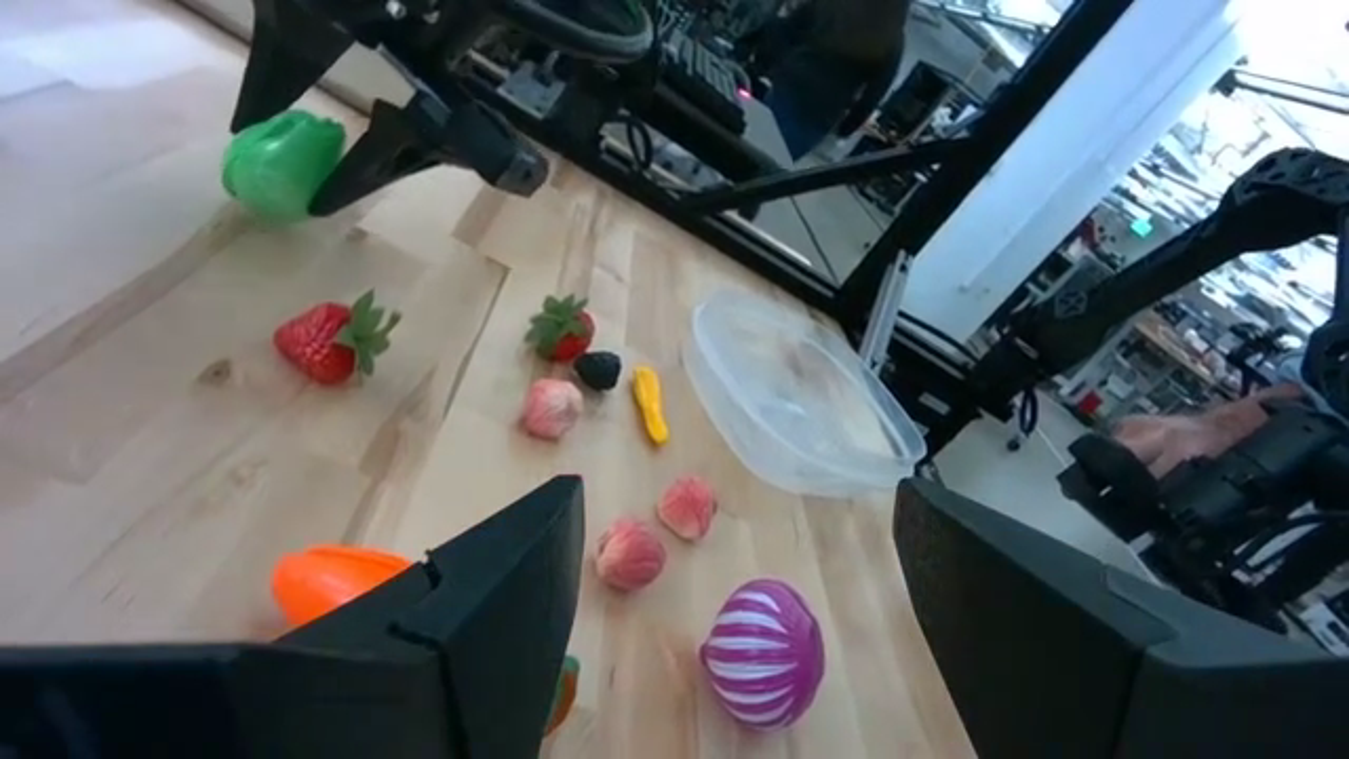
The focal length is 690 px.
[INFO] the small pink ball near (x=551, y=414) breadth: 2.6 centimeters.
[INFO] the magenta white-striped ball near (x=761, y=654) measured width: 5.0 centimeters.
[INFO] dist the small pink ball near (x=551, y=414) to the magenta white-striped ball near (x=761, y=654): 14.8 centimeters.
